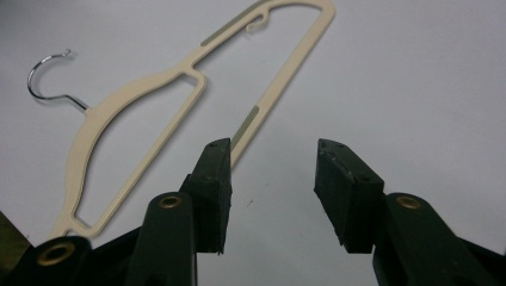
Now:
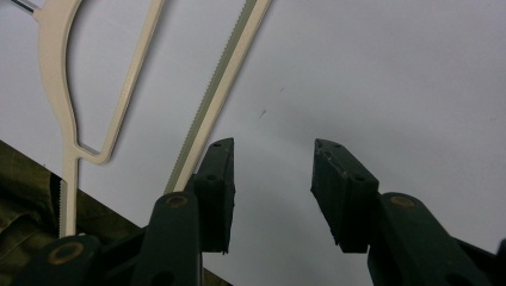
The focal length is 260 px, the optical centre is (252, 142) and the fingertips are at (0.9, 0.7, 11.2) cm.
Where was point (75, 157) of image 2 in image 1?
[66, 228]
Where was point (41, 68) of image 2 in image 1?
[71, 149]
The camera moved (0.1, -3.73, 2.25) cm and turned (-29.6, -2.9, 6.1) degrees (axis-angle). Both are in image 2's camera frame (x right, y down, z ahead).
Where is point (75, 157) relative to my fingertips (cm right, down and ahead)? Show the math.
In image 1: (66, 228)
Lens distortion: small
With the camera's turn undone = (66, 228) rotated by (29.6, 2.9, -6.1) degrees = (96, 107)
Disparity in y = 107 - 157 = -50 px
Pixels from centre = 107 - 142 = -35 px
Depth = (focal length · move down - pixels from centre · move ahead) / disparity = (260 · (-3.73) - (-35) · 2.25) / (-50) = (-969.8 - (-78.75)) / (-50) = -891.05 / (-50) = 17.8 cm
Right of the camera = (x - centre x) · depth / focal length = (75 - 252) · 17.8 / 260 = -12.1 cm
Down from the camera = (y - centre y) · depth / focal length = (157 - 142) · 17.8 / 260 = 1.0 cm
From the fingertips = (right, down, depth) - fingertips = (-12.1, 1.0, 17.8) - (0.9, 0.7, 11.2) = (-13.0, 0.3, 6.6) cm
Is that point where the fingertips would close? no
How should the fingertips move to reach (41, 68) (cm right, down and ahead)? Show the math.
In image 1: (71, 149)
Lens distortion: small
With the camera's turn undone = (71, 149) rotated by (29.6, 2.9, -6.1) degrees = (66, 28)
Disparity in y = 28 - 68 = -40 px
Pixels from centre = 28 - 142 = -114 px
Depth = (focal length · move down - pixels from centre · move ahead) / disparity = (260 · (-3.73) - (-114) · 2.25) / (-40) = (-969.8 - (-256.5)) / (-40) = -713.3 / (-40) = 17.8 cm
Right of the camera ≈ -14.6 cm
Down from the camera ≈ -5.2 cm
From the fingertips = (right, down, depth) - fingertips = (-14.6, -5.2, 17.8) - (0.9, 0.7, 11.2) = (-15.5, -5.9, 6.6) cm
Is that point where the fingertips would close? no
